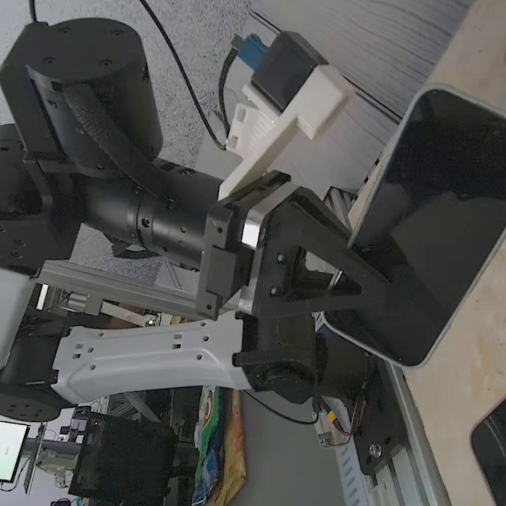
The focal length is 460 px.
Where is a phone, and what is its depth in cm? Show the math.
Location: (464, 166)
Endpoints: (367, 349), (491, 108)
Apparent size = √((491 - 367)² + (349 - 108)²) = 271 px
Real size ≈ 14.4 cm
Depth = focal length × real size / apparent size = 460 × 14.4 / 271 = 24.4 cm
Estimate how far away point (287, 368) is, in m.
0.44
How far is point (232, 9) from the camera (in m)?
0.54
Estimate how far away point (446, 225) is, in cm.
25.2
